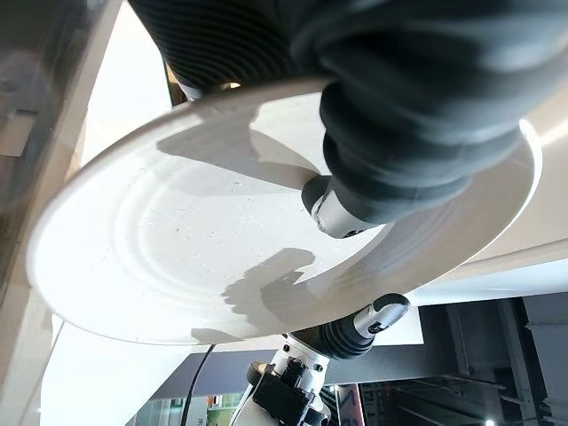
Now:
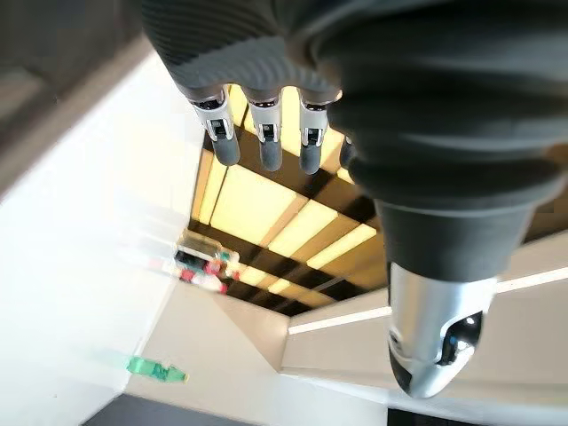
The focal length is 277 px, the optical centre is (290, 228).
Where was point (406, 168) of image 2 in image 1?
on the gripper
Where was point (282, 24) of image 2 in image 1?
on the gripper
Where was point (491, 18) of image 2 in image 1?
on the gripper
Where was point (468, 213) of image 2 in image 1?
moved
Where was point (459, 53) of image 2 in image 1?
on the gripper
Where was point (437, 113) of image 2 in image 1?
on the gripper
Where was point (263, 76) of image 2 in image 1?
moved
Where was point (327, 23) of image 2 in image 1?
on the gripper
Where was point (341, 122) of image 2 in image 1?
on the gripper
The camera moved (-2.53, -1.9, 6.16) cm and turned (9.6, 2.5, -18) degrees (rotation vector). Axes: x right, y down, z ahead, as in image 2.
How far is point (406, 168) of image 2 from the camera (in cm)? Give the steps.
Same point in image 1: it moves with the camera, so can't triangulate
Depth ≈ 6.5 cm
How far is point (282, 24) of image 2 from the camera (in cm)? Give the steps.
Same point in image 1: it moves with the camera, so can't triangulate
Depth ≈ 6.1 cm
